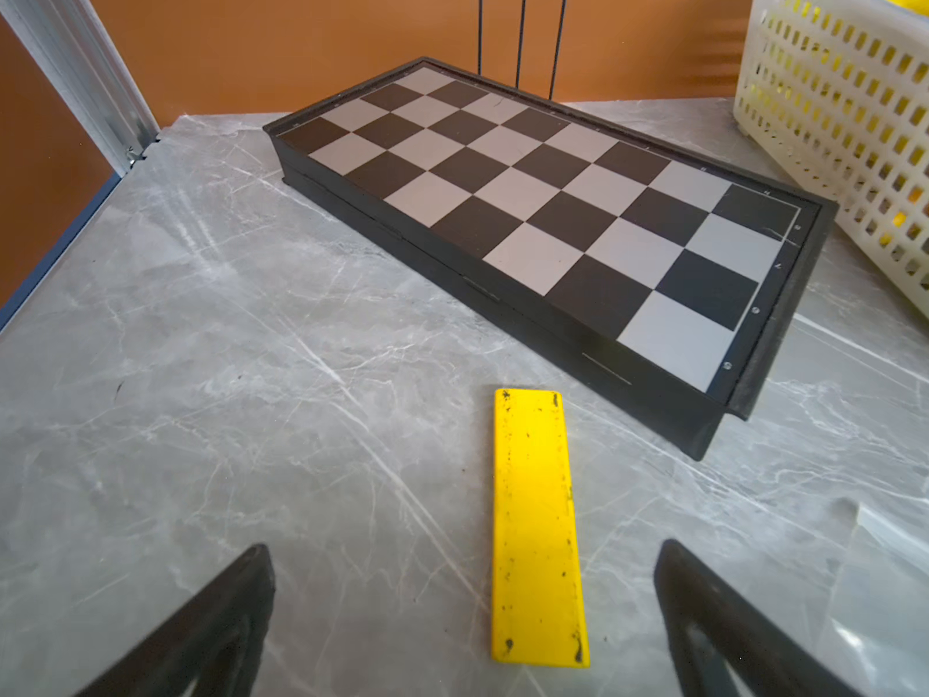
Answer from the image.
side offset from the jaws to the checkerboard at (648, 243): Right 9.0 centimetres
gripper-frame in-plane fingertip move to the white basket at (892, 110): Right 21.4 centimetres, then up 9.7 centimetres
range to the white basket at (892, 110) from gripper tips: 28.5 centimetres
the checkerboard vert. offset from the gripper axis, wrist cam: Up 4.2 centimetres
